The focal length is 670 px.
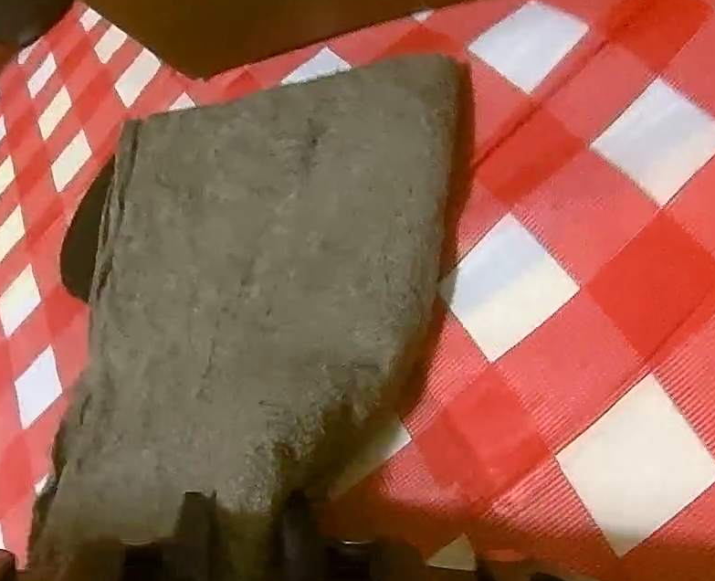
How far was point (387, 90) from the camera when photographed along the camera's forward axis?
0.583 feet

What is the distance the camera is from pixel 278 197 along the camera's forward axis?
0.176 metres

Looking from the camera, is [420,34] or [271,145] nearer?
[271,145]

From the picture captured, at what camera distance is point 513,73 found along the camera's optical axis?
18.1 centimetres

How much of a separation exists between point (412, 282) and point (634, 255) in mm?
52

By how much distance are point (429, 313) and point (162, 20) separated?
0.499 ft

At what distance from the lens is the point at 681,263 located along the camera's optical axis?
13.8 centimetres

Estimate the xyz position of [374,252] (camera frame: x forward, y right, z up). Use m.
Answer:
(0.156, 0.004, 0.009)

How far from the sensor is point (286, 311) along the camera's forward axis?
161 mm

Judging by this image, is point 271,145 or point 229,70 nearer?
point 271,145

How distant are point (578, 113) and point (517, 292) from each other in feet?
0.164

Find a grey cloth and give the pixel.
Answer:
(270,280)

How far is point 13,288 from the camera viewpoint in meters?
0.293

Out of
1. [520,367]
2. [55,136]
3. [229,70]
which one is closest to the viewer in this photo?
[520,367]

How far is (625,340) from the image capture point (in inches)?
5.48

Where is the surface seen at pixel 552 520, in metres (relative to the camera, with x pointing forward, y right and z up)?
(0.133, 0.042, -0.046)

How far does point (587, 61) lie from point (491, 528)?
11.9 cm

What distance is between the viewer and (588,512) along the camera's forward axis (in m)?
0.129
